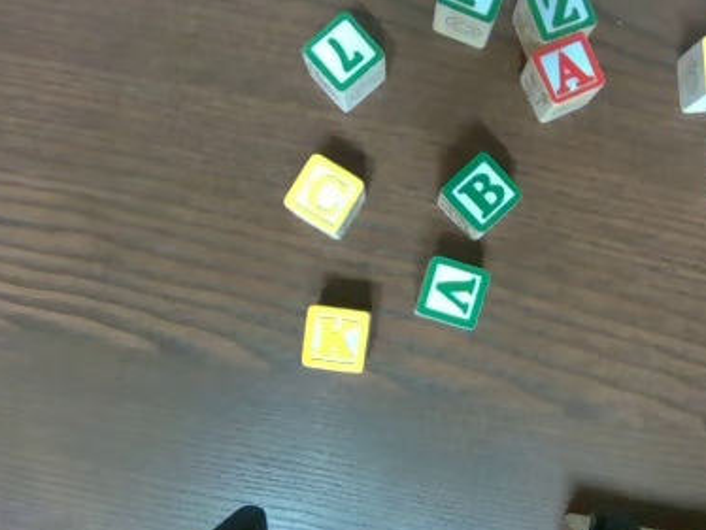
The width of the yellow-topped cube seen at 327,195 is 3.3 cm.
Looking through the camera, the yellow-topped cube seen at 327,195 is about 29.9 cm away.
